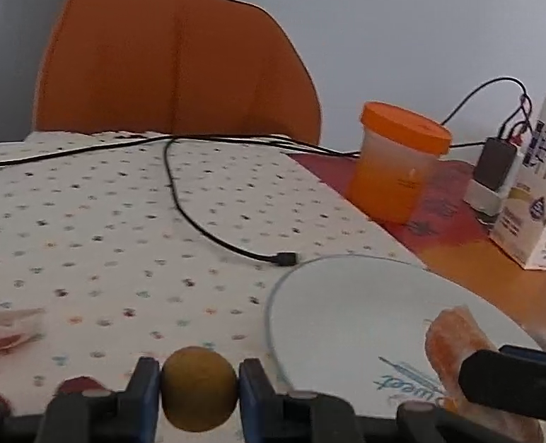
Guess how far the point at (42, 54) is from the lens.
1.485 m
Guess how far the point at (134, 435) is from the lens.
0.087 m
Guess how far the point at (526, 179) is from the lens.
0.539 m
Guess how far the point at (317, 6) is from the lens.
1.186 m
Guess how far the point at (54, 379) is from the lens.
0.235 m
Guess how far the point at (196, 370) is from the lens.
0.126 m
